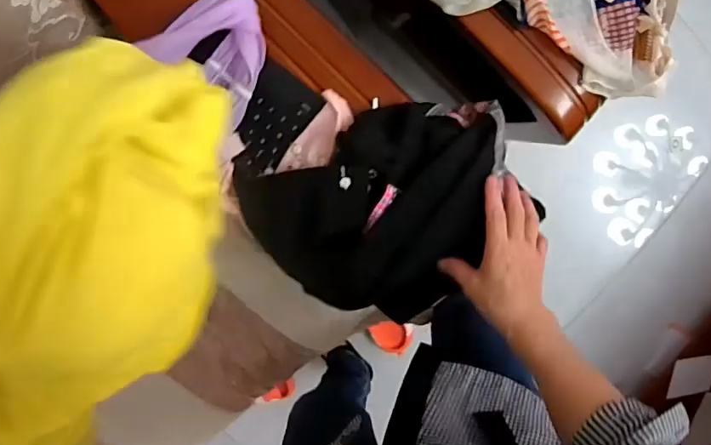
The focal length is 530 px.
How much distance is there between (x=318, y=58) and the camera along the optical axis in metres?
0.562

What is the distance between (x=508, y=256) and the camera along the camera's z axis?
49.1 centimetres

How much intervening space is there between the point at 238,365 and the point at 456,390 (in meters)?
0.410

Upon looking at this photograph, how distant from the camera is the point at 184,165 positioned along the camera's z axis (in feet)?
1.166

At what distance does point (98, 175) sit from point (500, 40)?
0.455m

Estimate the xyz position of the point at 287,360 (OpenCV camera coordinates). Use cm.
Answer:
(-10.9, 23.7, 86.2)

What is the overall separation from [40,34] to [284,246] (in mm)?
405

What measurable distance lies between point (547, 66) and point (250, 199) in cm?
36.9

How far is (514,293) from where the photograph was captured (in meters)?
0.474

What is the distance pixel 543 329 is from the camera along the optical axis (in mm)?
452

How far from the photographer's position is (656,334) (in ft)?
3.971

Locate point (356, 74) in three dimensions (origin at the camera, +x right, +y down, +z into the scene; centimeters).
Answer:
(0.2, -16.3, 56.4)

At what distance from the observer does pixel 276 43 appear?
1.838 feet

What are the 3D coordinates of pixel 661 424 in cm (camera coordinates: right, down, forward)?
(24.1, 17.8, 35.0)

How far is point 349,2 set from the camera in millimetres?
1168

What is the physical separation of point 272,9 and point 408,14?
0.403 meters

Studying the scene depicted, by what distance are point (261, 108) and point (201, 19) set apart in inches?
4.74

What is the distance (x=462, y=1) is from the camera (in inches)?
20.19
